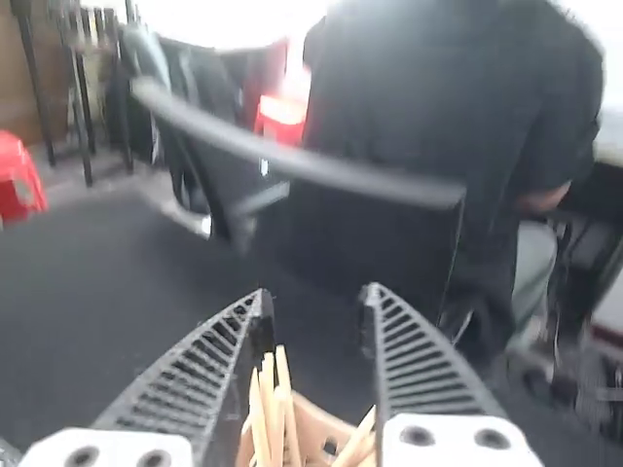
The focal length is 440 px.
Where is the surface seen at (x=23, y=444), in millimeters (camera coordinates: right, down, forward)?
(-232, 165, 341)

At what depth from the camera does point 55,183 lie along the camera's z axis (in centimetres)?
198.8

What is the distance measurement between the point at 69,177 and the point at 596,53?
6.981 ft

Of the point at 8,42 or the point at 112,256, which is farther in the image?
the point at 8,42

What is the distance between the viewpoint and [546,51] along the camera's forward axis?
49.7 cm

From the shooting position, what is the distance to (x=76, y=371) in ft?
1.310

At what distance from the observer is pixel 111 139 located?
7.497ft

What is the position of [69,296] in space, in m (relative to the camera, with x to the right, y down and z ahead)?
(-0.269, 0.067, 0.473)

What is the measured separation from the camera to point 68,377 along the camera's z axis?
0.393 m

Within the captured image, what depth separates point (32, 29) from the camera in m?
1.940

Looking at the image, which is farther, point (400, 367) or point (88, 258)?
point (88, 258)

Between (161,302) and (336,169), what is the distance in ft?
0.783

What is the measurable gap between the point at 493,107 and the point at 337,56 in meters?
0.197

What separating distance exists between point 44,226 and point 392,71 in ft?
1.567

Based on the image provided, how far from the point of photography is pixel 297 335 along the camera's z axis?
1.530 feet

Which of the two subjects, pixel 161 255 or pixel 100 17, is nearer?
pixel 161 255

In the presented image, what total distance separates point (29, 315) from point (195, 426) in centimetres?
45.5

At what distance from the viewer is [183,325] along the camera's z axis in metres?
0.458

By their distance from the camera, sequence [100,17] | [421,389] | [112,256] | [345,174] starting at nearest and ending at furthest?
1. [421,389]
2. [345,174]
3. [112,256]
4. [100,17]

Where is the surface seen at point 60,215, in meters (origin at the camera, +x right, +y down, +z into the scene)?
(-0.345, -0.024, 0.587)

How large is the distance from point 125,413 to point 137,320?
0.409m

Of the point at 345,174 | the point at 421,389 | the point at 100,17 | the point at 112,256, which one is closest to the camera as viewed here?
the point at 421,389

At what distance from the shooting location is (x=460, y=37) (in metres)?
0.490
